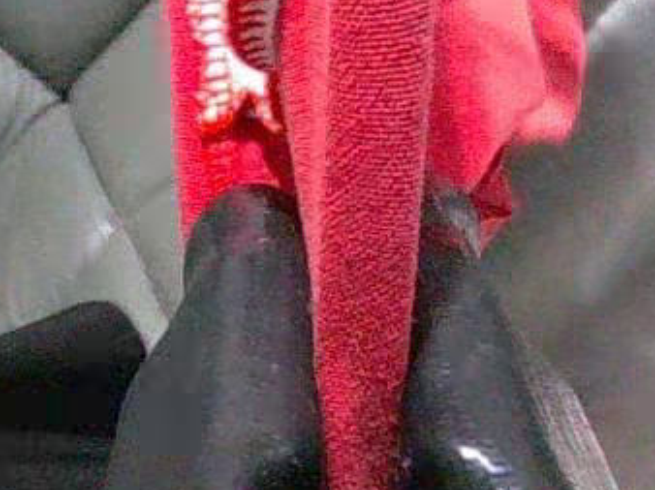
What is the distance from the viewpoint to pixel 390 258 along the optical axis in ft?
0.193

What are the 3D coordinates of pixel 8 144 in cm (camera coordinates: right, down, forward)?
(-34.2, -10.8, 80.9)

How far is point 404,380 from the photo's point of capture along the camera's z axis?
2.40 inches

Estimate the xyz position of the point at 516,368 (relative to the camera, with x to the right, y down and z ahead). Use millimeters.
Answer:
(14, 9, 60)

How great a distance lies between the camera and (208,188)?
111 mm

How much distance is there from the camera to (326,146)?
0.192 feet

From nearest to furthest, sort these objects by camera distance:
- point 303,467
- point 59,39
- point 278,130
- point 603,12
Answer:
point 303,467
point 278,130
point 603,12
point 59,39

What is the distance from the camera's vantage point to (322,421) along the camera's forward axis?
0.060m

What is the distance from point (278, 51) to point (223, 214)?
2.7 cm

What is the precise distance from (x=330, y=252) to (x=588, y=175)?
1.508 ft

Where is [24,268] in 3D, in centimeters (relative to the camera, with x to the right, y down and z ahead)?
(-26.7, 2.0, 67.5)

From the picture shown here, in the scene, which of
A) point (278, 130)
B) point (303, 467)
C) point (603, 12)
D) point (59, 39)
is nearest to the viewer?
point (303, 467)

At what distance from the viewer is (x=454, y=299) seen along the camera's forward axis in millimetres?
65

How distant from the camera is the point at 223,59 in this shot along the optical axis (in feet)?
0.342

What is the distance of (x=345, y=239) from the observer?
0.059 metres

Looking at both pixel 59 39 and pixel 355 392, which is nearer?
pixel 355 392

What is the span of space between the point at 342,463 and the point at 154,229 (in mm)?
563

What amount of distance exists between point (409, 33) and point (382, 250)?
0.053 feet

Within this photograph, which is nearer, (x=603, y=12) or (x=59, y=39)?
(x=603, y=12)

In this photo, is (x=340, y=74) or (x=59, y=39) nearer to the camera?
(x=340, y=74)

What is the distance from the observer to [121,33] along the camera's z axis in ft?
2.645

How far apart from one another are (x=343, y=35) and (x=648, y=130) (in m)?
0.483
